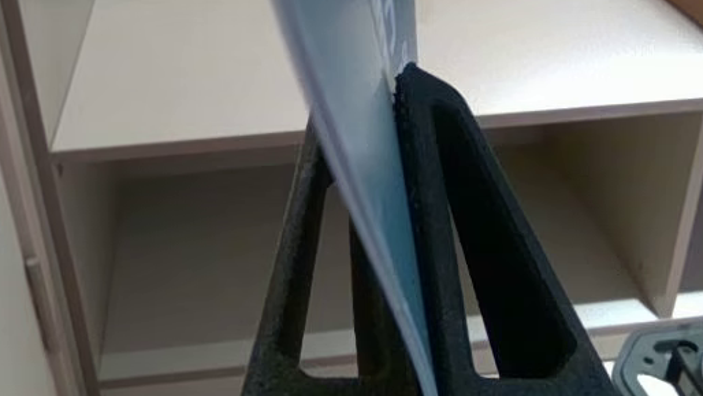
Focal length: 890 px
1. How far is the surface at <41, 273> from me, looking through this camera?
Approx. 92 centimetres
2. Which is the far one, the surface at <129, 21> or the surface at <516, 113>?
The surface at <129, 21>
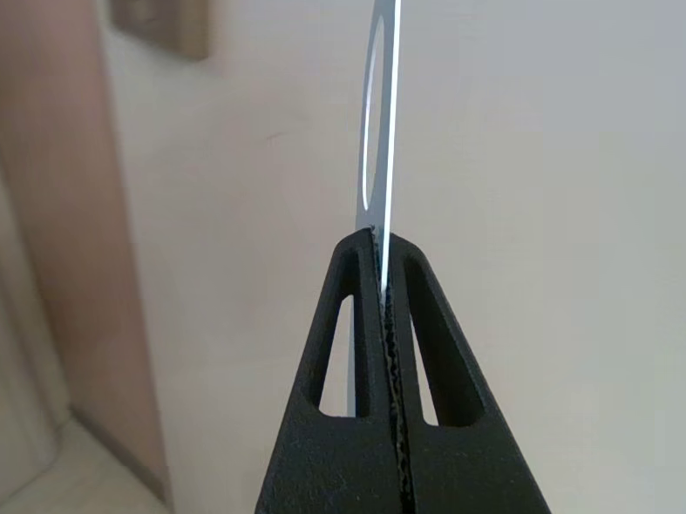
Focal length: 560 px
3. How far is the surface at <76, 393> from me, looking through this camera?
Approx. 92 centimetres
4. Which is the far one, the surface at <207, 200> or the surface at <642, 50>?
The surface at <207, 200>
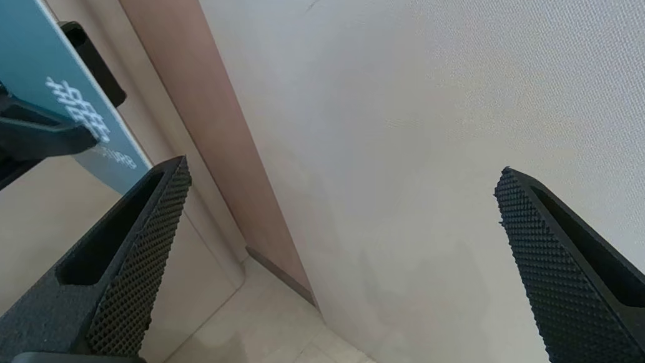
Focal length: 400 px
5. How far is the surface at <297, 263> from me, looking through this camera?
Approx. 85 centimetres
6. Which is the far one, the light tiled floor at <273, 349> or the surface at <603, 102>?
The light tiled floor at <273, 349>
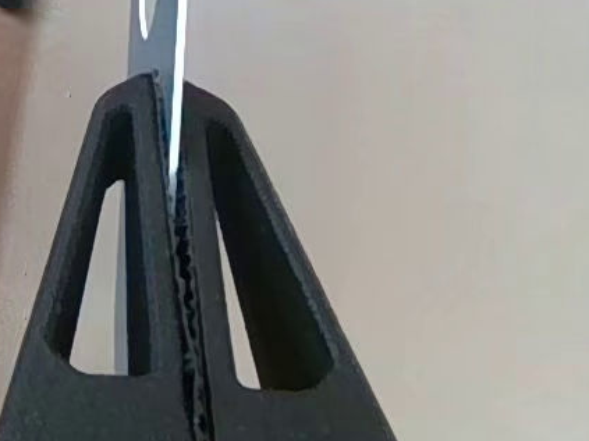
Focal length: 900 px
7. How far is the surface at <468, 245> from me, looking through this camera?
Approx. 34 centimetres
